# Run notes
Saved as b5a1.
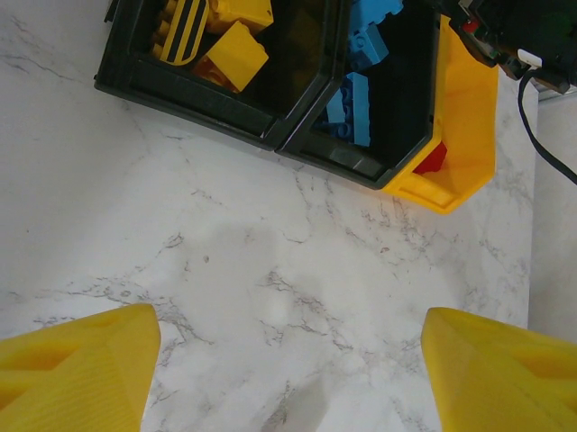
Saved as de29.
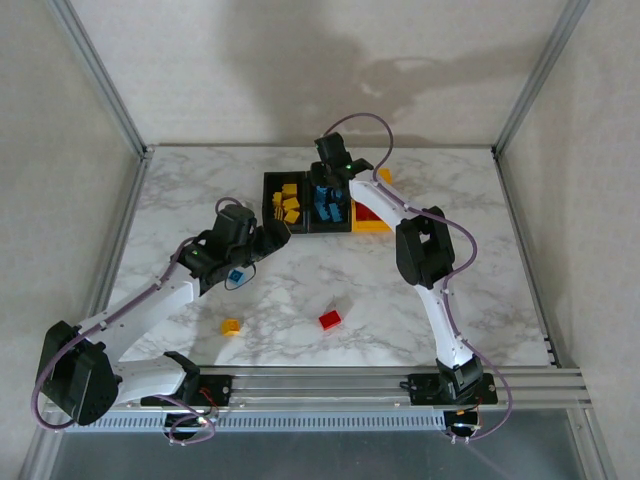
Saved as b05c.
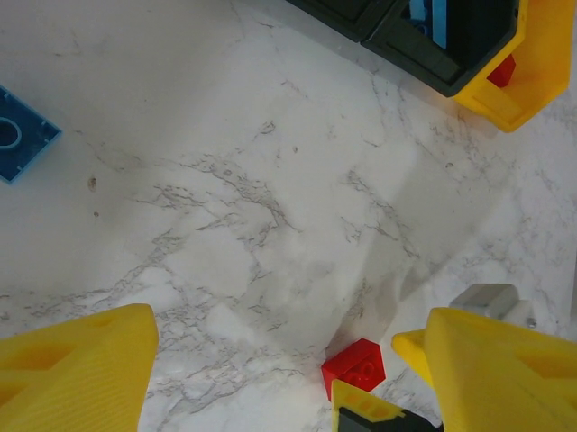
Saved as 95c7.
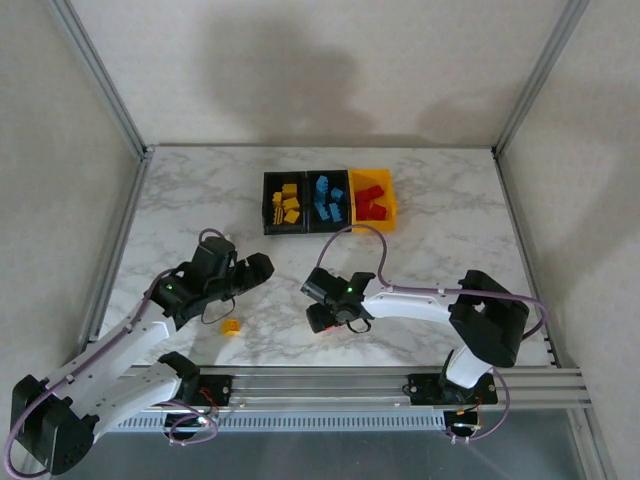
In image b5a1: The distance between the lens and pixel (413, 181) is thirteen inches.
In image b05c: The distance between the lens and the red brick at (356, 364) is eleven inches.
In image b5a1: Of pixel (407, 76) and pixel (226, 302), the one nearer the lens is pixel (226, 302).
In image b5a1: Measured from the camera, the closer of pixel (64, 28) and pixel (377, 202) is pixel (64, 28).
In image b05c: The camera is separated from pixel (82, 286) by seven inches.
